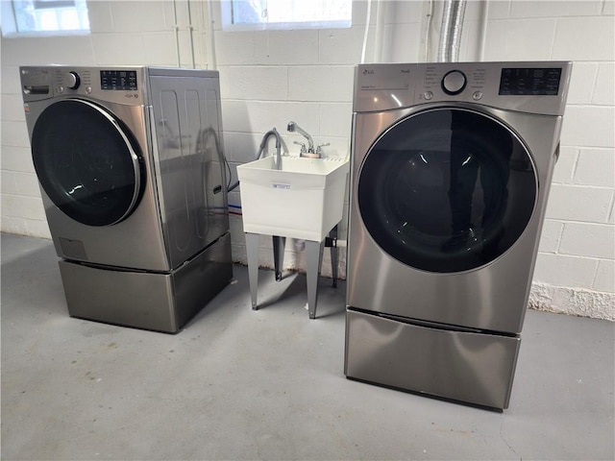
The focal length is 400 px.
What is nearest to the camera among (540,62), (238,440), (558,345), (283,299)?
(540,62)

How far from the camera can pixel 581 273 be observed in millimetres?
2098

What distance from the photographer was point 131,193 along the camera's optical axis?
1.69 m

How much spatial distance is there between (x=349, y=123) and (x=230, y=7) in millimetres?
955

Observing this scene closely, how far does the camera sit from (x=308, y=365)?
1.73 m

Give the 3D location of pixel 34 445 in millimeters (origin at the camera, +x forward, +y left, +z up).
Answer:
(1330, 903, -709)

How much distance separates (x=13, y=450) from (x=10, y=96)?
8.42ft

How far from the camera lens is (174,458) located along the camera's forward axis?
4.22ft

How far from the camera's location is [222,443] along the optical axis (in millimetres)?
1345

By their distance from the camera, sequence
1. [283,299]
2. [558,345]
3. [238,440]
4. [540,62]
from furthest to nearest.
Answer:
[283,299] → [558,345] → [238,440] → [540,62]

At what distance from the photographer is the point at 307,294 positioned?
2336 mm

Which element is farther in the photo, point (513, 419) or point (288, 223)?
point (288, 223)

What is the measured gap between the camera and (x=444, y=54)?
1.81 metres

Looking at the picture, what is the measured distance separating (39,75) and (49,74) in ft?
0.18

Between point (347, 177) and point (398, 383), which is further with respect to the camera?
point (347, 177)

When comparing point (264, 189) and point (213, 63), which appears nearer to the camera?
point (264, 189)

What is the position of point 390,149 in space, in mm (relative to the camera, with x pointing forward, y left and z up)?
(1301, -268, 262)

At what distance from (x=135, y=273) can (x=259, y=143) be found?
104 centimetres

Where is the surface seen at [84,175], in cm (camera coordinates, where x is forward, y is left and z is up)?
(176, 98, 24)

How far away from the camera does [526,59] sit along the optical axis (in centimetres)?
191

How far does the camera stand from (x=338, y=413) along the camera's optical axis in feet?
4.84

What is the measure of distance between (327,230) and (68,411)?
131 cm

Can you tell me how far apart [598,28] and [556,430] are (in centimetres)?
169
